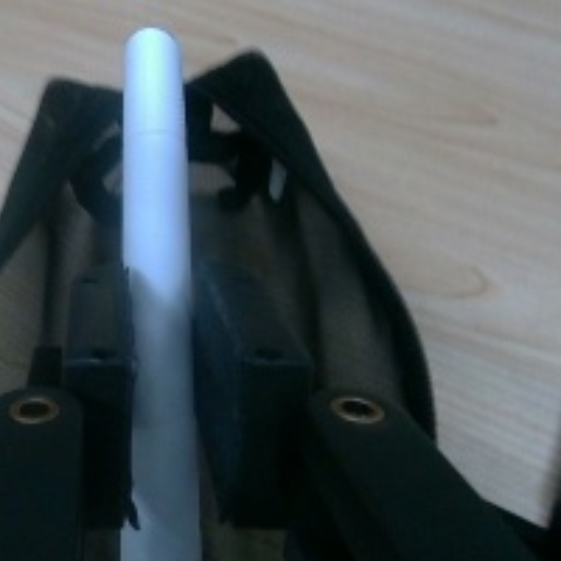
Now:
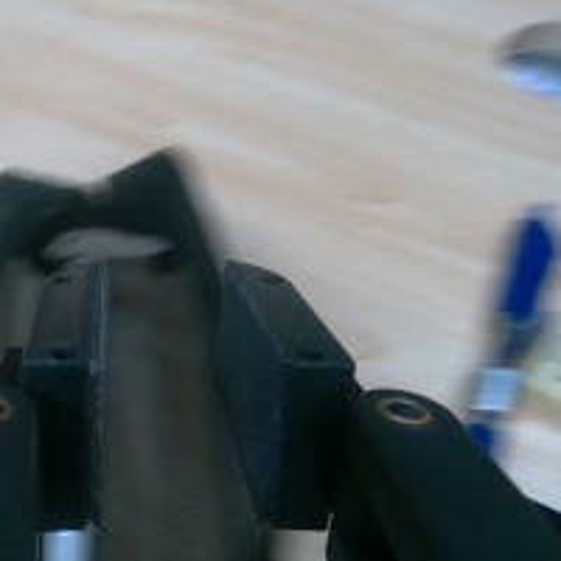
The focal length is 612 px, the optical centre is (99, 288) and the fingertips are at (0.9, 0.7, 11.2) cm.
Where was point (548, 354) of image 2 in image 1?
out of view
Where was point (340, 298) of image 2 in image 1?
[436, 228]
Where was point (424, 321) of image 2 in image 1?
[536, 254]
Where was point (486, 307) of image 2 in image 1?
out of view
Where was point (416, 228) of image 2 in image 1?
[523, 152]
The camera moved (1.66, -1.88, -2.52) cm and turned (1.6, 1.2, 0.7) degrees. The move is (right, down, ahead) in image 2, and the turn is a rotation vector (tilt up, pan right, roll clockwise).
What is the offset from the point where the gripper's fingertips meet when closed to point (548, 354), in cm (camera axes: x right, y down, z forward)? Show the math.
Match in image 1: out of view, so can't triangulate
Depth by eye ≈ 19.6 cm
Right of the camera = (x - centre x) × depth / focal length = (548 - 99) × 19.6 / 612 = 14.4 cm
Down from the camera = (y - centre y) × depth / focal length = (354 - 288) × 19.6 / 612 = 2.1 cm
From the fingertips = (right, down, depth) - fingertips = (14.4, 2.1, 19.6) - (0.9, 0.7, 11.2) = (13.5, 1.4, 8.4) cm
Is that point where the fingertips would close? no
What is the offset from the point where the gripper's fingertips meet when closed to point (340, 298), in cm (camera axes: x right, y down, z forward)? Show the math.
Match in image 1: (436, 228)
Lens distortion: small
With the camera's turn undone = (436, 228) rotated by (-1.6, -1.2, -0.7) degrees = (418, 242)
Disparity in x = 418 - 340 = 78 px
Pixels from centre = 418 - 99 = 319 px
Depth = (focal length × move right - pixels from centre × move ahead) / disparity = (612 × 1.66 - 319 × (-2.52)) / 78 = (1015.92 - (-803.88)) / 78 = 1819.8 / 78 = 23.3 cm
Right of the camera = (x - centre x) × depth / focal length = (340 - 99) × 23.3 / 612 = 9.2 cm
Down from the camera = (y - centre y) × depth / focal length = (298 - 288) × 23.3 / 612 = 0.4 cm
From the fingertips = (right, down, depth) - fingertips = (9.2, 0.4, 23.3) - (0.9, 0.7, 11.2) = (8.3, -0.3, 12.1) cm
Is that point where the fingertips would close? no
